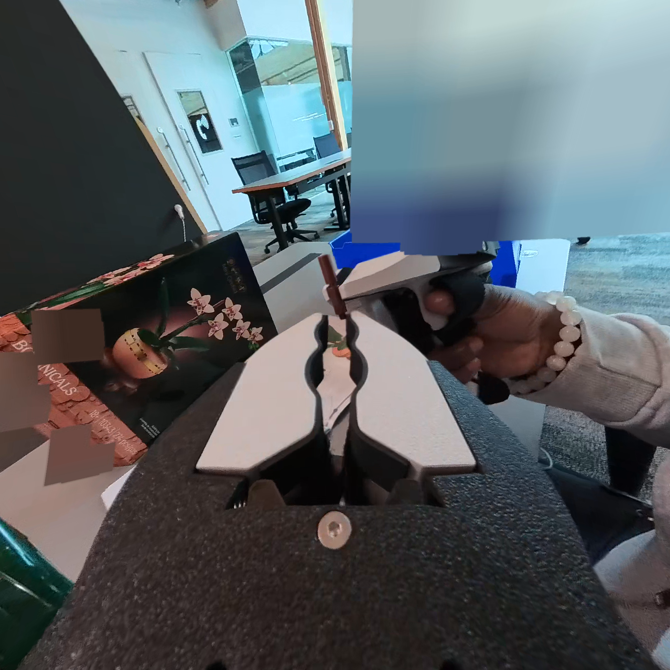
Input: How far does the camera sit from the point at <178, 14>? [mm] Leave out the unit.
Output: 3900
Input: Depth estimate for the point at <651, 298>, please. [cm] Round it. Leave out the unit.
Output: 138
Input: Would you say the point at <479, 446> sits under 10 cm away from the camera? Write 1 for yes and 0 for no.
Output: 1
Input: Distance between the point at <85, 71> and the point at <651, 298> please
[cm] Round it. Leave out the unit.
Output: 214
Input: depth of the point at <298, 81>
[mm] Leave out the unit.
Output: 4905
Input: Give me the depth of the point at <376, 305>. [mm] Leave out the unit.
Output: 168
